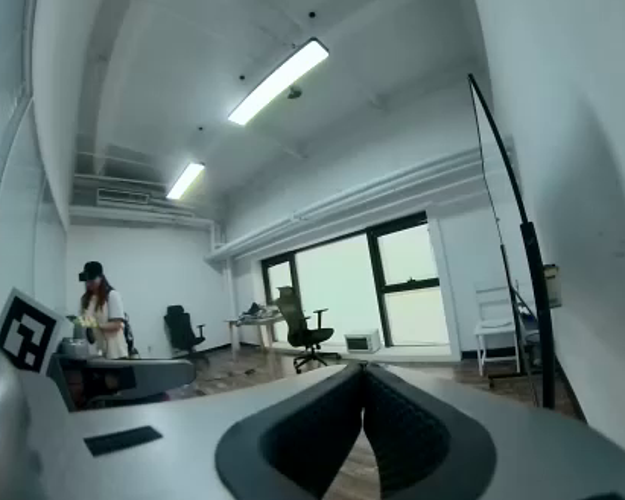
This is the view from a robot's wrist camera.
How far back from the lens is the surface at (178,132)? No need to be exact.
~3.1 m
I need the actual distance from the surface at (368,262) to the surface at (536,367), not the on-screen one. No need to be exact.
~2.4 m
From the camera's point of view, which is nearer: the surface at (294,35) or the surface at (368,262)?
the surface at (294,35)
